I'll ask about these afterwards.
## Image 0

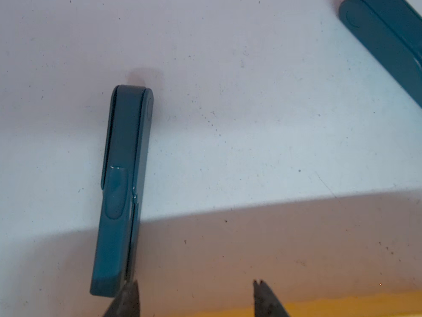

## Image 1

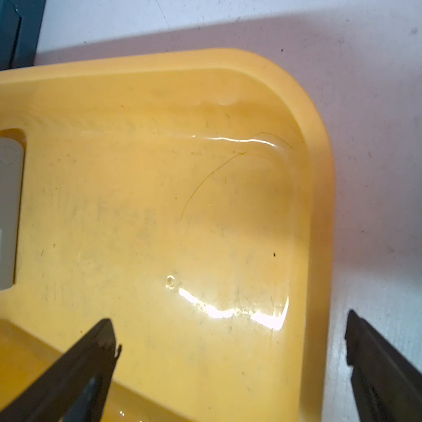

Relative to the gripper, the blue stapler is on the left.
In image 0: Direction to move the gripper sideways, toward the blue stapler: right.
